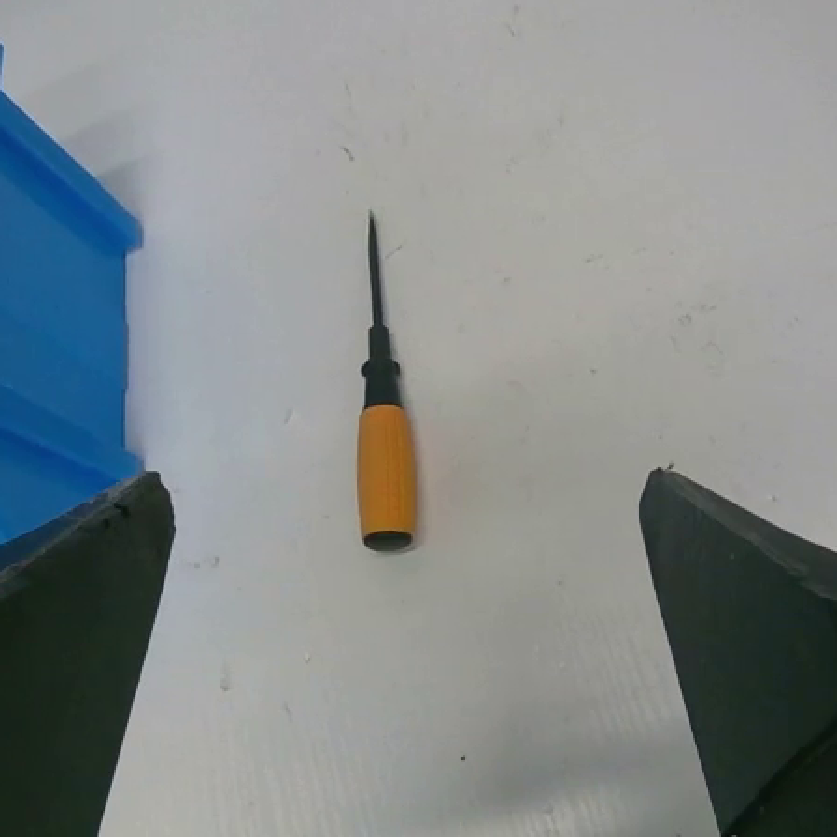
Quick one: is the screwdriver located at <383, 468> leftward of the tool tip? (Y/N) Y
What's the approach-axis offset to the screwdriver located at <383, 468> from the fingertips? 93mm
